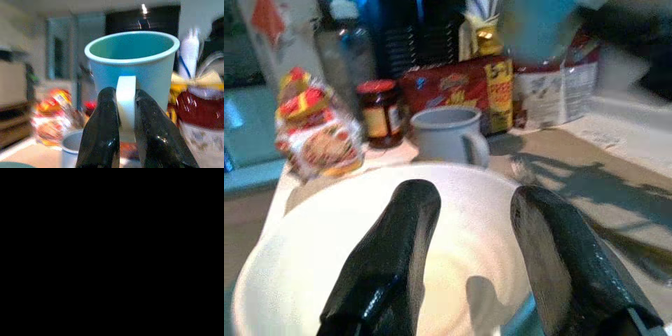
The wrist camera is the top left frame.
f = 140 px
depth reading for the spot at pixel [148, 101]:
0.073 metres
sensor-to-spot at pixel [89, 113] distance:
0.388 metres
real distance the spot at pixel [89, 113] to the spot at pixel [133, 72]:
0.312 metres
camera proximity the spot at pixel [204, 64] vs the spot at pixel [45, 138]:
the spot at pixel [45, 138]
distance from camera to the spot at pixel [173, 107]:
0.305 metres
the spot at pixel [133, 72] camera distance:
0.099 metres
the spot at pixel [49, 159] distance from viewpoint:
0.307 metres
